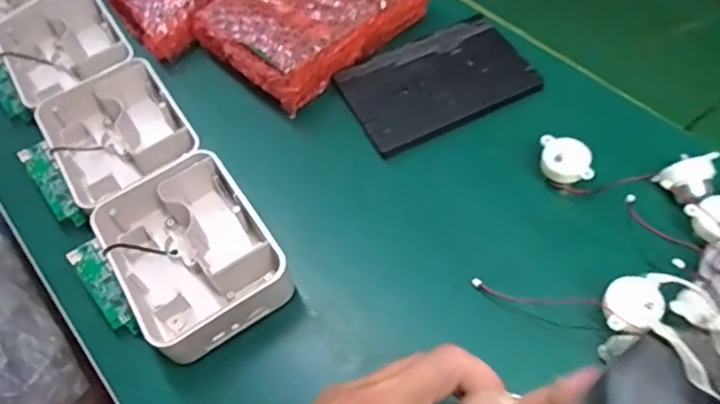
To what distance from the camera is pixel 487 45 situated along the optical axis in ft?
1.700

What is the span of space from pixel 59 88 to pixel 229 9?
158mm

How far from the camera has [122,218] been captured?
43.9 centimetres

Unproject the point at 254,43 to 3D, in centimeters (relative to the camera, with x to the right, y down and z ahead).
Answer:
(-8.5, -12.9, 49.4)

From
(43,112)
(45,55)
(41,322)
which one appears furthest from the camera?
(41,322)

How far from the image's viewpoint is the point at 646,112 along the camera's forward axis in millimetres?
490

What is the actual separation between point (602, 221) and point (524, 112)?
4.30 inches

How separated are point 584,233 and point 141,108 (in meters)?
0.382

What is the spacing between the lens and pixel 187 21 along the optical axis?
54.7cm

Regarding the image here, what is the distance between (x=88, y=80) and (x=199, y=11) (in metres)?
0.113

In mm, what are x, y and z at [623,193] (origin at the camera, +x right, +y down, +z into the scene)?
(191, -6, 440)

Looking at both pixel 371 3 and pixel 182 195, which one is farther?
pixel 371 3

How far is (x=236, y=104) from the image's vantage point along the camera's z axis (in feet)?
1.748

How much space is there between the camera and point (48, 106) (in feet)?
1.603

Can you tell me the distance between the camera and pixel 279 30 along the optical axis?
0.501 m

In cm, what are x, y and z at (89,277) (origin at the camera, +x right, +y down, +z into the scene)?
(-18.3, 5.1, 40.9)

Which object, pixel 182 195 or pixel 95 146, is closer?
pixel 182 195

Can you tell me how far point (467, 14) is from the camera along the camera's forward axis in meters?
0.545

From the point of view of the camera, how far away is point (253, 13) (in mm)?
521

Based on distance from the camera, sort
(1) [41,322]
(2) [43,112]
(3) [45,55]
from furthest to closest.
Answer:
(1) [41,322] > (3) [45,55] > (2) [43,112]

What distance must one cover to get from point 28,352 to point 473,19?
754 millimetres

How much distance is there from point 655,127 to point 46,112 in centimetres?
48.7
